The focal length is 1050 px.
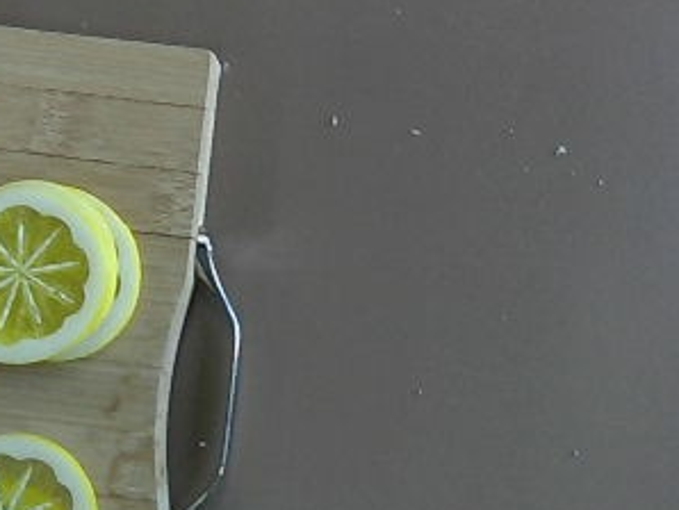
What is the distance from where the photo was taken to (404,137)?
377 millimetres

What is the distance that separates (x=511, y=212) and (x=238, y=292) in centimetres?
10.1

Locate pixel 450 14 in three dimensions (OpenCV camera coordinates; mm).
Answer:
(40, -86, 380)

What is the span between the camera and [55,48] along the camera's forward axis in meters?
0.363

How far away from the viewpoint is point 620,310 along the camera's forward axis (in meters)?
0.374

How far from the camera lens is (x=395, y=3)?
0.380 meters

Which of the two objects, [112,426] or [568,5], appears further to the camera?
[568,5]

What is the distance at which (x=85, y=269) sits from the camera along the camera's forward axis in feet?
1.136

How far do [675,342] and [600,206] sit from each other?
5.5 centimetres

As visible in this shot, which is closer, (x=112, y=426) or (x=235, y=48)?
(x=112, y=426)

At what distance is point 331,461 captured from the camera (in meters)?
0.371

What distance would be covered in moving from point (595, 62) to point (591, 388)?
0.381ft

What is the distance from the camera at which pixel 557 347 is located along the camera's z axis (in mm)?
373

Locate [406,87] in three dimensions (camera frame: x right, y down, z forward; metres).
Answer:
(0.024, -0.060, 0.378)

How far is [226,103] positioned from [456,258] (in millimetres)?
99

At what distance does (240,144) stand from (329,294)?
0.062m

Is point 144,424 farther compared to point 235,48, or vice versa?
point 235,48

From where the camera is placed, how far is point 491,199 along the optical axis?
0.376 m

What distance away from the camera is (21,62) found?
363 millimetres

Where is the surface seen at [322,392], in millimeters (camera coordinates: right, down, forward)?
(-6, 49, 373)

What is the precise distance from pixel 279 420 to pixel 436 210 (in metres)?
0.093
